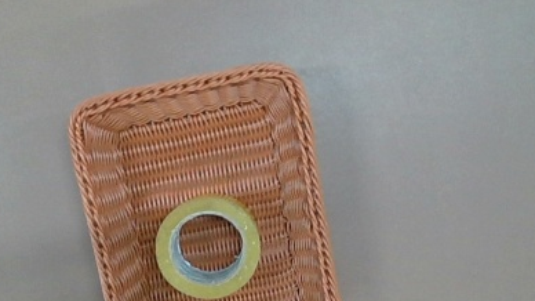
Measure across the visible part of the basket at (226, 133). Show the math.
Real size ≈ 24.1 cm
Opposite edges: (97, 260), (324, 215)
Apparent size = √((324 - 97)² + (260 - 215)²) = 231 px
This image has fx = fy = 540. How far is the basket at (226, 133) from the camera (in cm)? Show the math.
Distance = focal length × real size / apparent size = 540 × 24.1 / 231 = 56.3 cm
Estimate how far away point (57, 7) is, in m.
0.579
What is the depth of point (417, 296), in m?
0.620
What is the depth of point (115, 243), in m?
0.576
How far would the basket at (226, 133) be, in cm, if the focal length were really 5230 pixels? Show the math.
Distance = focal length × real size / apparent size = 5230 × 24.1 / 231 = 545.6 cm
